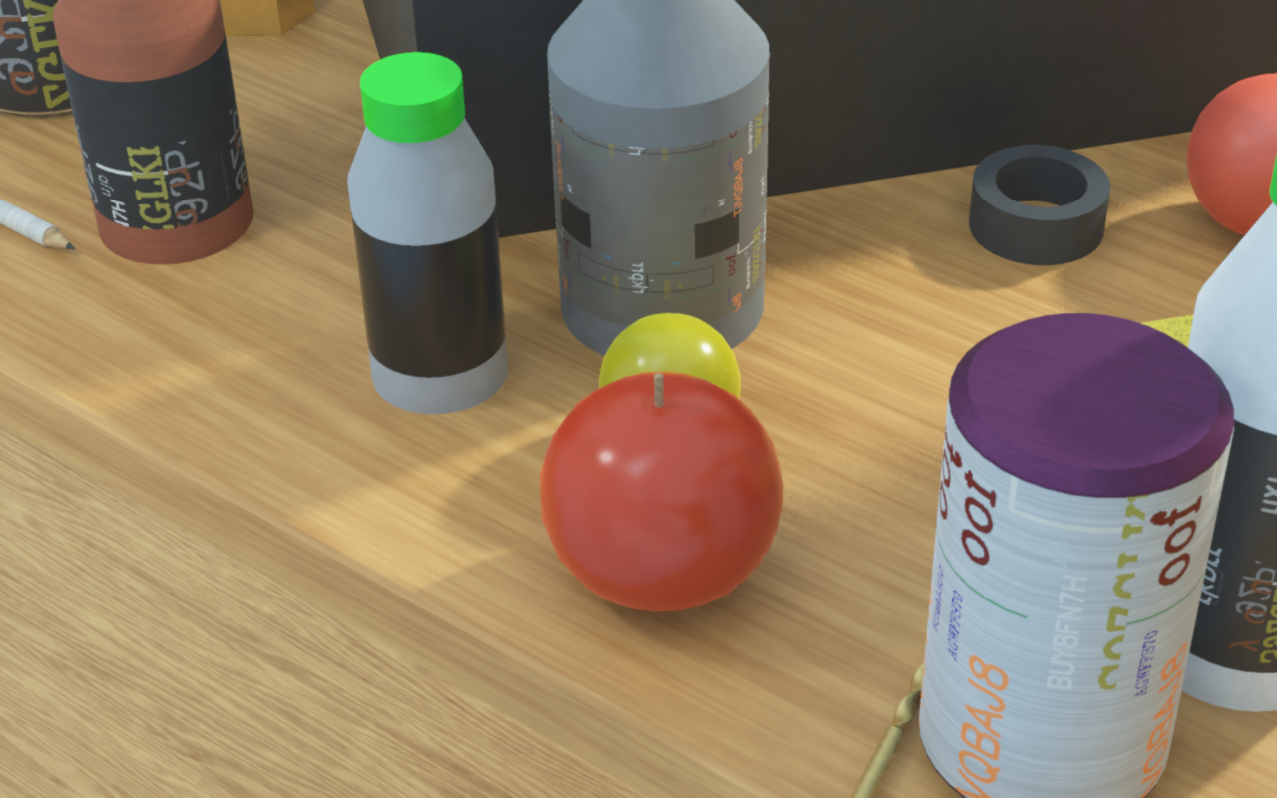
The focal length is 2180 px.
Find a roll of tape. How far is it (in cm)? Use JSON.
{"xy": [1037, 224], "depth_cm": 74.3}
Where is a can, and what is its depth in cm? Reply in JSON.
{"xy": [1069, 557], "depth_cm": 49.9}
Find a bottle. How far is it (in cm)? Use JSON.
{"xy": [426, 239], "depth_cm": 65.5}
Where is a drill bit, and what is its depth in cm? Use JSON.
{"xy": [889, 741], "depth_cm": 57.9}
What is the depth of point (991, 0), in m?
0.761
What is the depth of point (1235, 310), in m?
0.529
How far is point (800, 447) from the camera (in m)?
0.682
